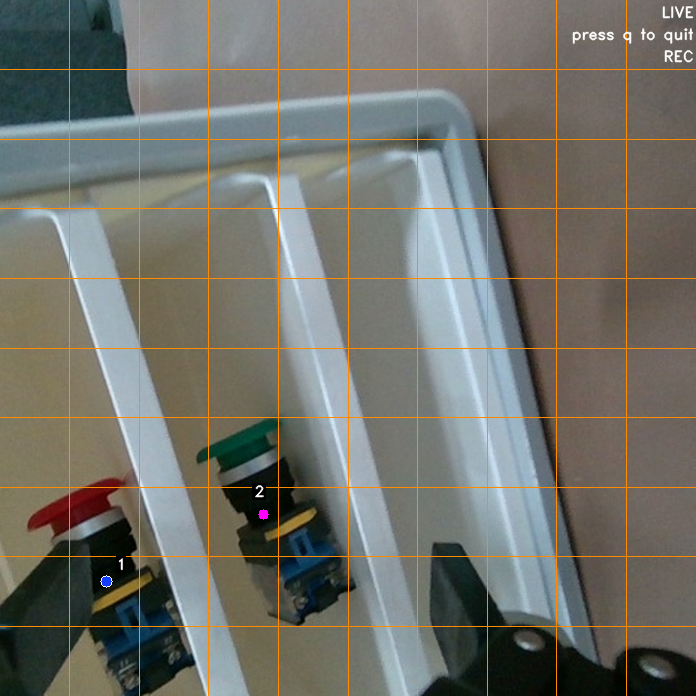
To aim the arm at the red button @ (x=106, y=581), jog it 62 mm to the left and 28 mm down.
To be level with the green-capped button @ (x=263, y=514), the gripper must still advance 72 mm.
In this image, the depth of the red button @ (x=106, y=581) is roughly 217 mm.
